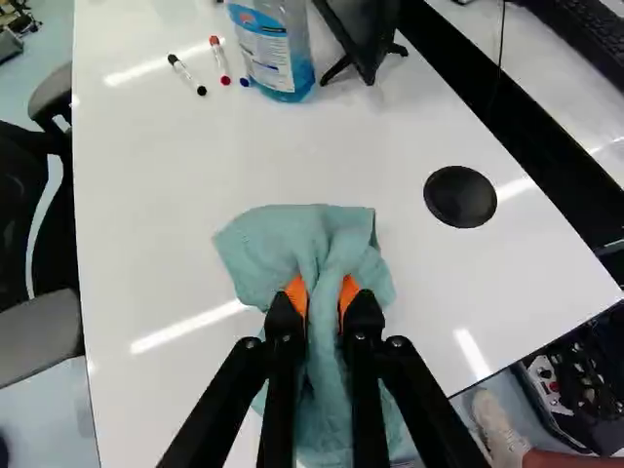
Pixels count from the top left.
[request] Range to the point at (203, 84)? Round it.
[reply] 40 cm
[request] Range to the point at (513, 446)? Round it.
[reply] 74 cm
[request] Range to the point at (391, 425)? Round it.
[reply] 13 cm
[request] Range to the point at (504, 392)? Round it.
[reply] 86 cm
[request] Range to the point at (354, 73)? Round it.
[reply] 38 cm
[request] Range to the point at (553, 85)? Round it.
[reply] 34 cm
